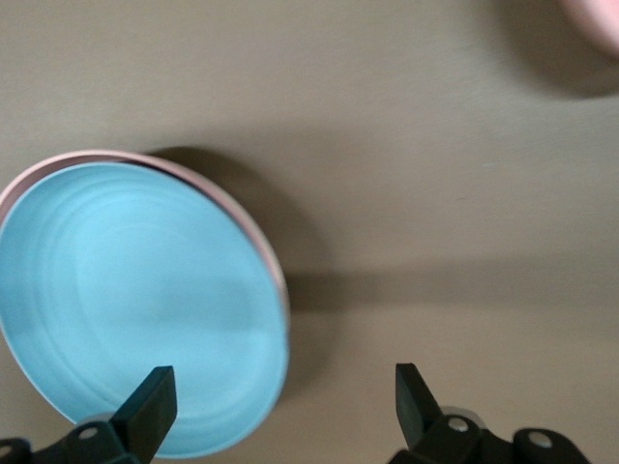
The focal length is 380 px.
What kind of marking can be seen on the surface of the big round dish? Faint concentric rings
Between the spot at pixel [439, 172] and the spot at pixel [486, 398], which is further from where the shot was taken? Answer in a sentence. That would be the spot at pixel [486, 398].
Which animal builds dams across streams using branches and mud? The beaver
Could you check if the spot at pixel [225, 74] is closer to the camera than 10 inches? Write 1 for yes and 0 for no. 1
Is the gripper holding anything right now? The gripper's jaws are open with nothing held between them, though one overlaps the dish in view.
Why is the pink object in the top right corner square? It isn't; its visible edge is curved.
